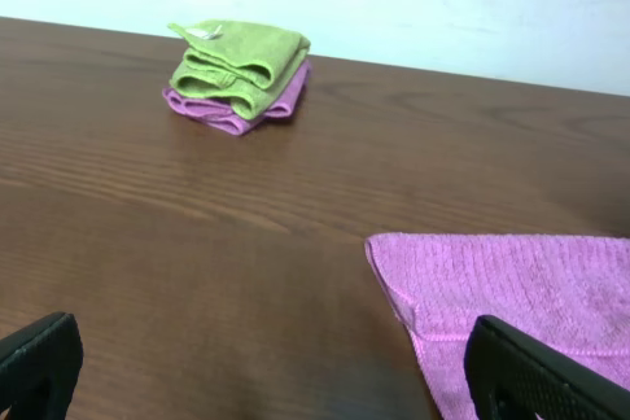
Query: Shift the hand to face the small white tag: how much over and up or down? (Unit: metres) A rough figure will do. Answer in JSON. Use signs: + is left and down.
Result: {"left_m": 0.08, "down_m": -0.02}
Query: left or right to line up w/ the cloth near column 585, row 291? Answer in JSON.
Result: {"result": "right"}
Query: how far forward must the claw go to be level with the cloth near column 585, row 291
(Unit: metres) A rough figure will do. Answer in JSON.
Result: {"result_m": 0.17}
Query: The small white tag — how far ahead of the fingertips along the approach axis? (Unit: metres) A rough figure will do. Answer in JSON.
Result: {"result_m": 0.40}
